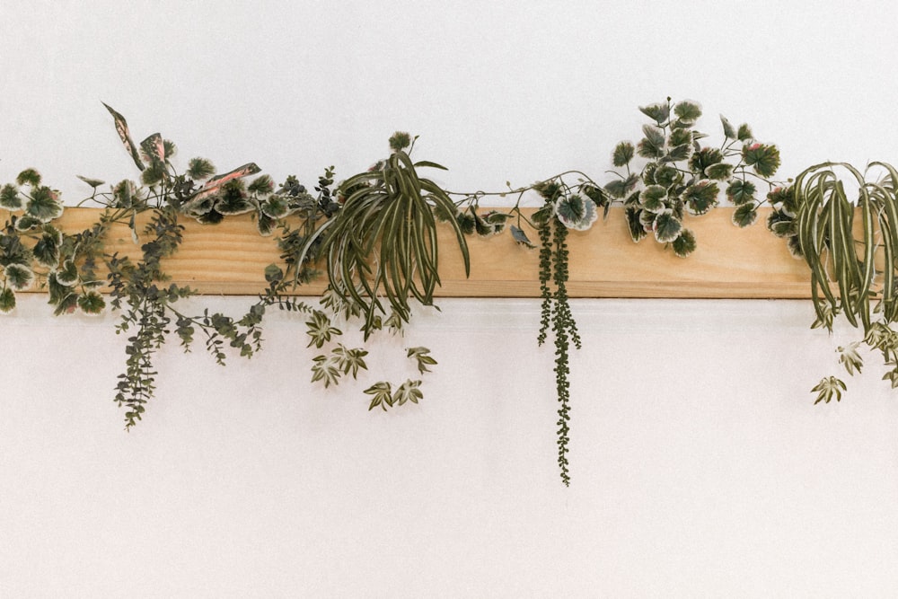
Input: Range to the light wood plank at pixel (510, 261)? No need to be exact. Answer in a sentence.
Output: The camera sees the light wood plank at pixel (510, 261) at a depth of 1.4 m.
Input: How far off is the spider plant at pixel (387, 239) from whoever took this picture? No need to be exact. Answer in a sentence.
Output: The distance from the camera to the spider plant at pixel (387, 239) is 1.3 m.
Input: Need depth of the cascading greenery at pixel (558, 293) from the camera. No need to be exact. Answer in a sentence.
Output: The photo places the cascading greenery at pixel (558, 293) at a depth of 1.4 m.
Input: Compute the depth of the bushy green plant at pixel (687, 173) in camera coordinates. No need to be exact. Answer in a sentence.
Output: The distance between the lens and the bushy green plant at pixel (687, 173) is 1.5 m.
